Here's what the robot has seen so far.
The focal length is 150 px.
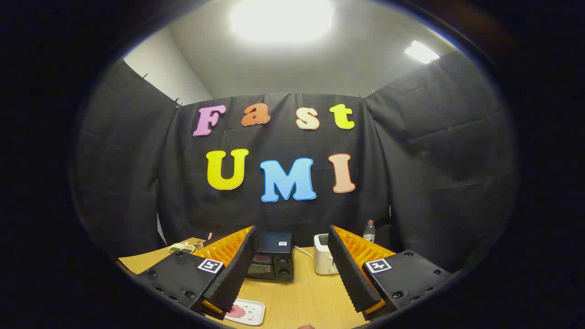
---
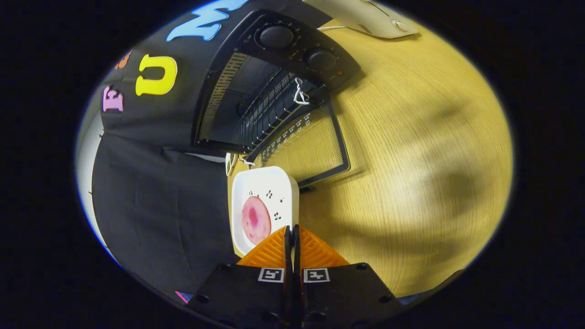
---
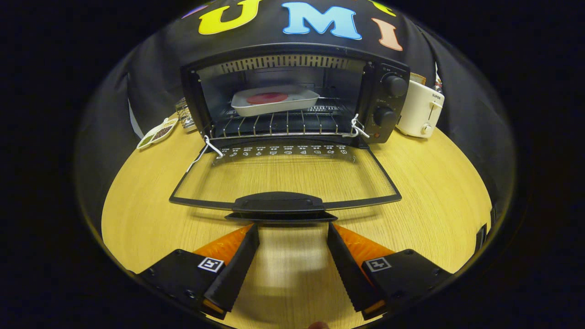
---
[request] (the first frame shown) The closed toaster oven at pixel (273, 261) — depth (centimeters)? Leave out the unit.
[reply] 41.2
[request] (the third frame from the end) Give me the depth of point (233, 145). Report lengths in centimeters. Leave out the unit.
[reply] 104.1
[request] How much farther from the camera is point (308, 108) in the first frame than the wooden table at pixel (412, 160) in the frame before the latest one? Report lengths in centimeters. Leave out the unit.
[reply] 108.9
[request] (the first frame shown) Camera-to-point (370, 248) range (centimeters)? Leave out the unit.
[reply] 9.0
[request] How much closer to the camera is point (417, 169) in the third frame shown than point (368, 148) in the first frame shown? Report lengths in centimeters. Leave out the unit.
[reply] 84.1
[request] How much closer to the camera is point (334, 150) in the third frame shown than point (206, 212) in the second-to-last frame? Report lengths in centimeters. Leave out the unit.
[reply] 57.7
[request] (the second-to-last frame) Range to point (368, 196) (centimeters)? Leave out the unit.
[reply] 16.4
